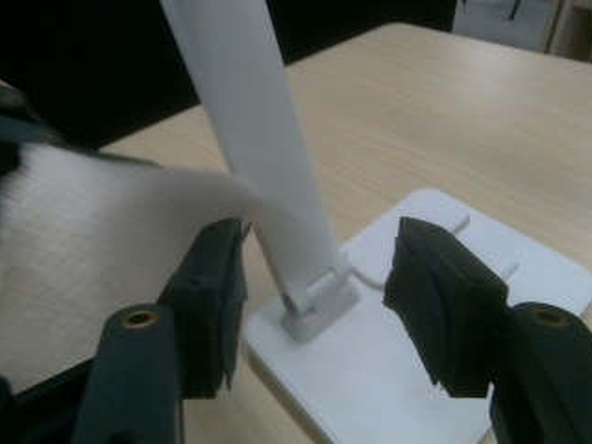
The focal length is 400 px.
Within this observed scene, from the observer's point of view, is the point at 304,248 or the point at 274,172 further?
the point at 304,248

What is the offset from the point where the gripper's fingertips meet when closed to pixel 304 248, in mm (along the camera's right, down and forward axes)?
(-2, 6, 84)

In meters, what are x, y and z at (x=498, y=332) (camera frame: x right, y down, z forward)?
(0.036, 0.020, 0.073)

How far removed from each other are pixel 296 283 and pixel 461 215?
0.129 metres

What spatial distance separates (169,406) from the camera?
0.050 meters

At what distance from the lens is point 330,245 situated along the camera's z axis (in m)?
0.207

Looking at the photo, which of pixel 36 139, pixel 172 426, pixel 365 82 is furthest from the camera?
pixel 365 82

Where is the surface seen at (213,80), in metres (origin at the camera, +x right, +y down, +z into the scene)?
(-0.032, -0.054, 0.152)

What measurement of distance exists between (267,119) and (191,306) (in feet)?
0.373

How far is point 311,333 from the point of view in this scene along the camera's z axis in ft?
0.698

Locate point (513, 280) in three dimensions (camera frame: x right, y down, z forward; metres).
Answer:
(0.122, 0.033, 0.230)

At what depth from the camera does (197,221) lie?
14.2 cm

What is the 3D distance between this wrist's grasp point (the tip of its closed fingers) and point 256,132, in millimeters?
72

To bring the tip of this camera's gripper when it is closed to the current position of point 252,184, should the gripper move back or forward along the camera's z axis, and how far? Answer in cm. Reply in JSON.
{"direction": "forward", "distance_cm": 5.9}

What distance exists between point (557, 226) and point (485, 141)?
0.357ft

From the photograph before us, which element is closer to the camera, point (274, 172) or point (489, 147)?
point (274, 172)

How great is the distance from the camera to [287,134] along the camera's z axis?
174mm

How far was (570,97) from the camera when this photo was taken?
38.8 centimetres

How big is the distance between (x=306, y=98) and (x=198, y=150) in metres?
0.138

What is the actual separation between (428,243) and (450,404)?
0.132 m

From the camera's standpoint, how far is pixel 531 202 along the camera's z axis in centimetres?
29.2

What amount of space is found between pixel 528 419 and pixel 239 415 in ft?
0.565

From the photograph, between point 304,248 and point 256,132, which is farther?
point 304,248

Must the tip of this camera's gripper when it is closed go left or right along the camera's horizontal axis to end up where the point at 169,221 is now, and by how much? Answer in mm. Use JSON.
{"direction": "left", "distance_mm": 49}

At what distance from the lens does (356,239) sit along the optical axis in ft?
0.852

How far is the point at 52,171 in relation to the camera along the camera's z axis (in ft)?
0.408

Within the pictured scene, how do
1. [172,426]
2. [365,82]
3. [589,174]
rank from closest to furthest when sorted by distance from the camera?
[172,426] < [589,174] < [365,82]
